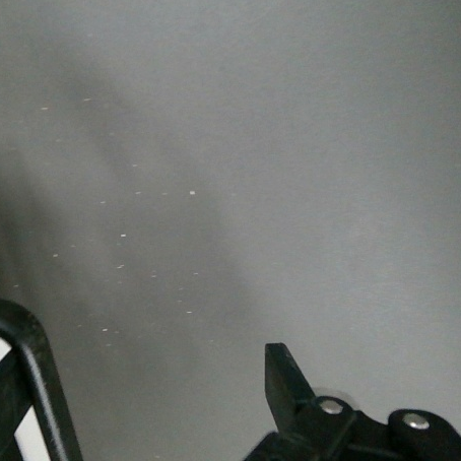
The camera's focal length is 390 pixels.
What is the Euclidean distance from the gripper fingertips to the handle bar at (37, 370)?
A. 1 in
B. 2 in
C. 3 in

B.

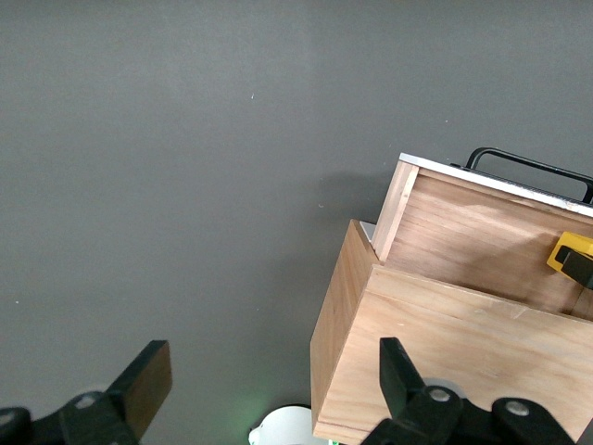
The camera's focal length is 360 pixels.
What is the Euclidean distance from the gripper fingertips to the block at (569, 251)?
A. 9 in
B. 17 in
C. 5 in

B.

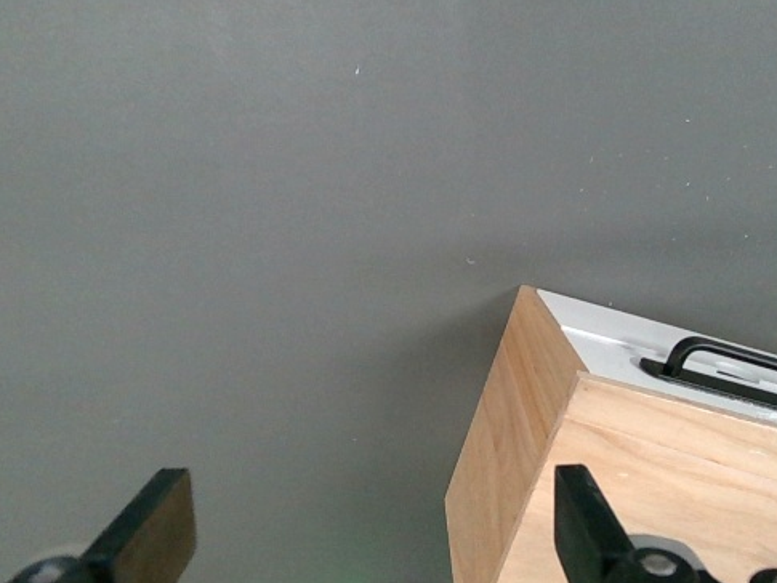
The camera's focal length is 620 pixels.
What is the Euclidean distance from the gripper fingertips to the box at (667, 522)?
A. 3 in
B. 27 in
C. 14 in
D. 7 in

C.

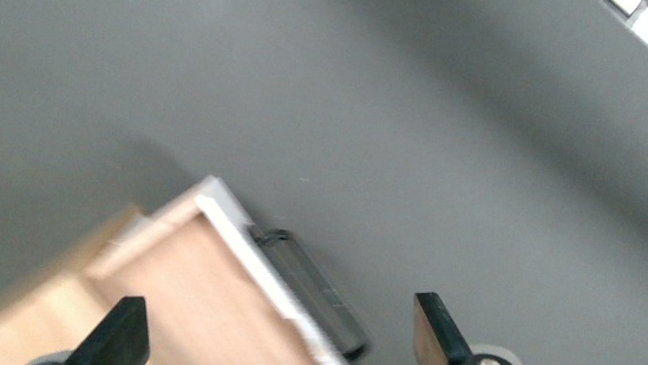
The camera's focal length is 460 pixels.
What is the Euclidean distance from the gripper fingertips to the handle?
A. 12 in
B. 1 in
C. 6 in
D. 3 in

A.

